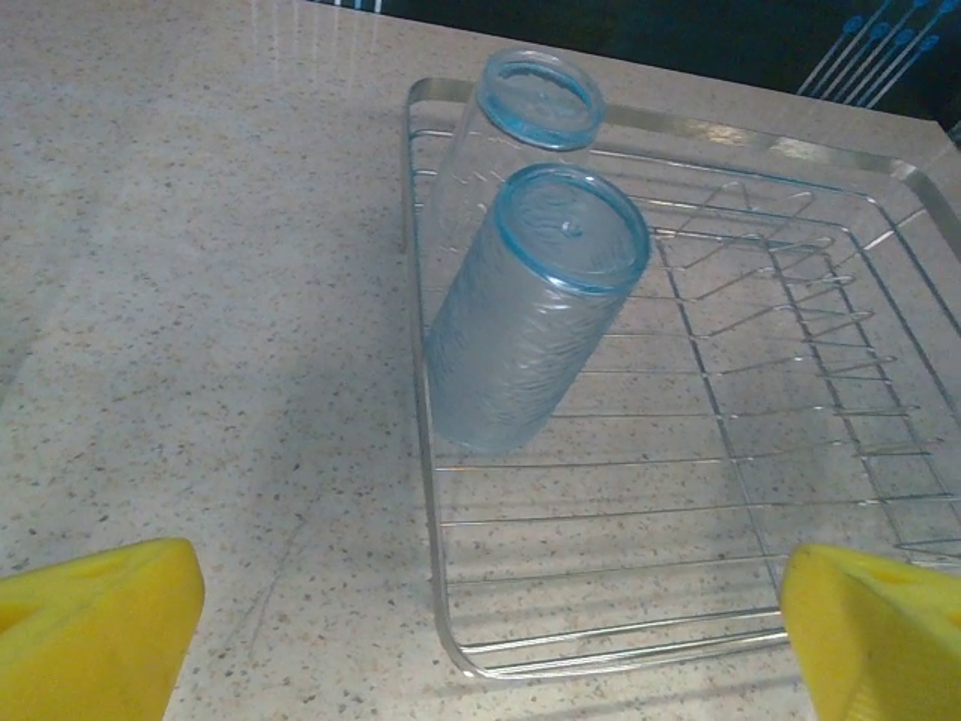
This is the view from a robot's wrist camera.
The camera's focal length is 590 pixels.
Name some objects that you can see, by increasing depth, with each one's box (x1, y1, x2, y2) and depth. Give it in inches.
1. clear drinking glass: [426, 164, 650, 454], 8.7 in
2. clear drinking glass: [419, 48, 605, 248], 10.3 in
3. metal wire dish rack: [402, 78, 961, 679], 17.6 in

